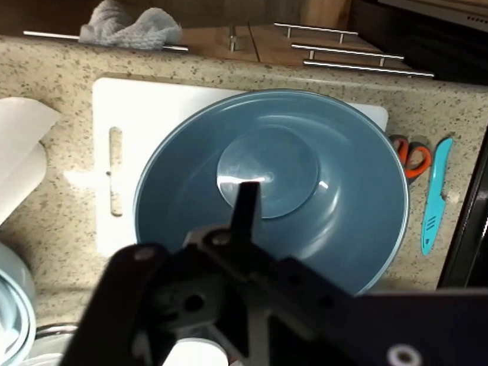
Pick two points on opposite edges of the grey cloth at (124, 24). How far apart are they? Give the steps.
Actual size ≈ 12.0 cm
Endpoints: (89, 21), (181, 31)
Apparent size = √((181 − 89)² + (31 − 21)²) = 93 px
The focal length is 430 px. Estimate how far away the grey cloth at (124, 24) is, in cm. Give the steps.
Depth = focal length × actual size ÷ apparent size = 430 × 12.0 ÷ 93 = 55.5 cm
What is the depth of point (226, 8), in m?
1.280
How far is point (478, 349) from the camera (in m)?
0.081
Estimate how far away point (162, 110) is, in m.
0.527
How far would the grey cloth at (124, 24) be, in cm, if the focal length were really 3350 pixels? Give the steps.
Depth = focal length × actual size ÷ apparent size = 3350 × 12.0 ÷ 93 = 432.3 cm
